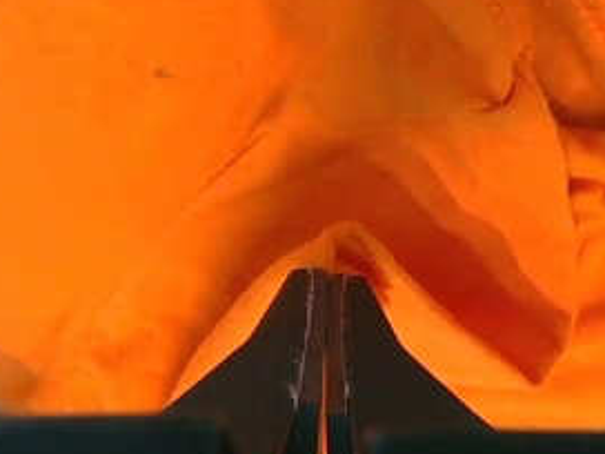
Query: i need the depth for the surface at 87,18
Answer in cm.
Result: Around 18.3 cm
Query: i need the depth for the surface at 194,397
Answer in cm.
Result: Around 9.2 cm
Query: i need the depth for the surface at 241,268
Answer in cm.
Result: Around 21.7 cm
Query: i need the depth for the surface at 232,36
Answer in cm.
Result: Around 17.5 cm
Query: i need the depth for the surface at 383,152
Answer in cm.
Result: Around 17.7 cm
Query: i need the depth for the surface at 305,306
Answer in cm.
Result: Around 12.4 cm
